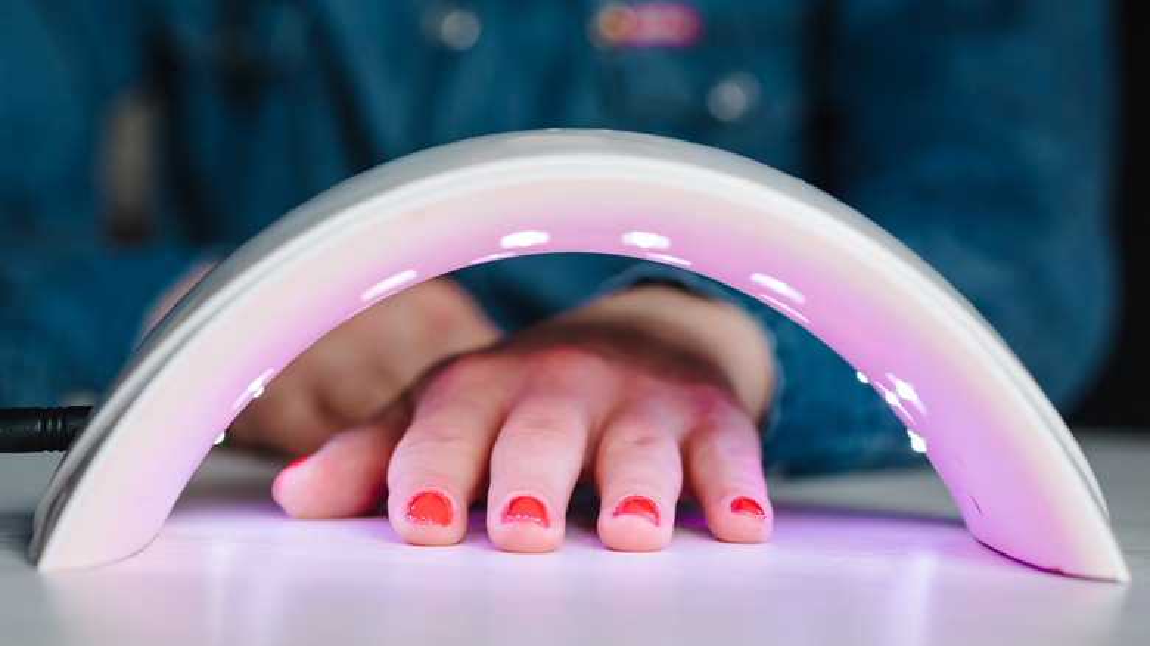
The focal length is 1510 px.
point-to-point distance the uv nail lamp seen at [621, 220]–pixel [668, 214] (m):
0.01
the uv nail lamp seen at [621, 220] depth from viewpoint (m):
0.29
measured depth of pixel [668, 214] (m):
0.29
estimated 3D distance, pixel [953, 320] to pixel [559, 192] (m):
0.08
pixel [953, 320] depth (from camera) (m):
0.29
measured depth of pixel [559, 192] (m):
0.29
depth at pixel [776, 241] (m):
0.29
